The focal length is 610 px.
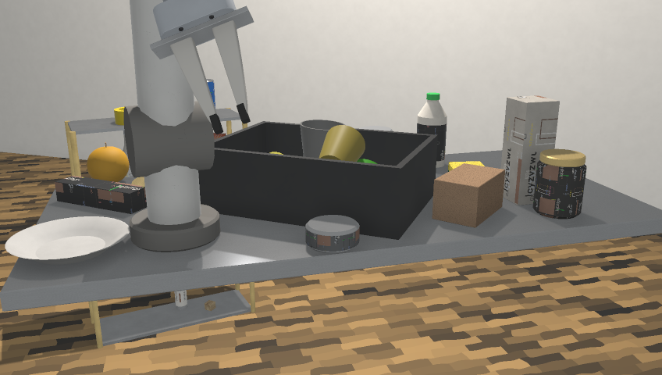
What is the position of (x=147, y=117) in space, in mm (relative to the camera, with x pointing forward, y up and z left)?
(901, 103, 270)

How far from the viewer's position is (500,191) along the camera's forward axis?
1.114 metres

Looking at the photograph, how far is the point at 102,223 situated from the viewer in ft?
3.325

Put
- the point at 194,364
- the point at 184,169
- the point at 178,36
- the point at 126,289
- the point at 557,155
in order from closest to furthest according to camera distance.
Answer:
the point at 178,36 < the point at 126,289 < the point at 184,169 < the point at 557,155 < the point at 194,364

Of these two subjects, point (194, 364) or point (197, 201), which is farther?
point (194, 364)

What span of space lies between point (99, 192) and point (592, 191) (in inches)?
37.75

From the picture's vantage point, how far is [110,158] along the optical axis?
49.16 inches

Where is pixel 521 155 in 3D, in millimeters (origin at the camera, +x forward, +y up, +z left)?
(1122, 60, -349)

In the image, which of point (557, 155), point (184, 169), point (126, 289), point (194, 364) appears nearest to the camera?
point (126, 289)

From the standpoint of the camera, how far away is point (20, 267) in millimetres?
889

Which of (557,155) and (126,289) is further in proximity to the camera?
(557,155)

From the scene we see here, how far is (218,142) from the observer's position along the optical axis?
1.137 meters

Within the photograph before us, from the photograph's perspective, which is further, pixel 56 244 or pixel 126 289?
pixel 56 244

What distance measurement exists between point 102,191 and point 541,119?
0.811 meters

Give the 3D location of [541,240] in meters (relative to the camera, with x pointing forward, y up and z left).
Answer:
(1.026, -0.089, -0.353)

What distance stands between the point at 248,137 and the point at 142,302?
5.122ft

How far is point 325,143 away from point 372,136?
196 mm

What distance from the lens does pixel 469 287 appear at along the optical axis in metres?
2.682

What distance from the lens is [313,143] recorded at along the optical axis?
1150mm

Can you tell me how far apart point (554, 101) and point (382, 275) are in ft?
5.867

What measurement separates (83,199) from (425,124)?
73.5 centimetres

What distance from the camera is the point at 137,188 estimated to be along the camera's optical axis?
1122 mm

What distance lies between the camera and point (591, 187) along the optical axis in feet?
4.130
